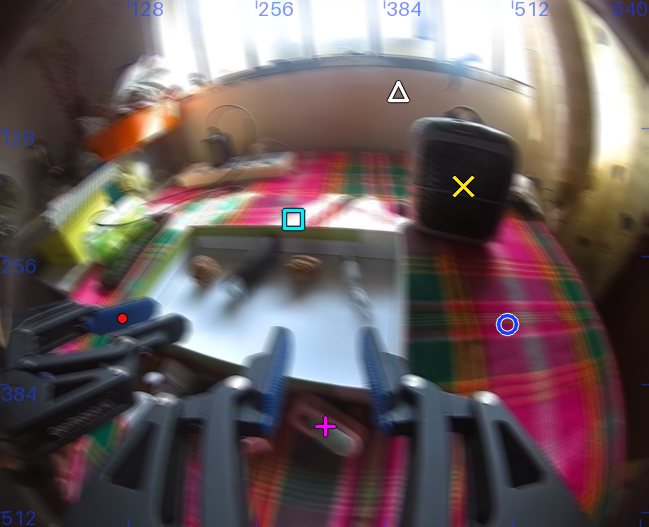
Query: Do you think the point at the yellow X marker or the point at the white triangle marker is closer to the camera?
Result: point at the yellow X marker
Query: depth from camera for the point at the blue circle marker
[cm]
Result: 17.7
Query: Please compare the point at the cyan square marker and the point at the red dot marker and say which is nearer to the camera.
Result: point at the red dot marker
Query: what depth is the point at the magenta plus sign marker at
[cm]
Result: 12.3
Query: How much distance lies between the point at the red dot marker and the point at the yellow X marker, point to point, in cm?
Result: 30.9
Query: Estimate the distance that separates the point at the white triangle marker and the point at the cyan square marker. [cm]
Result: 37.5
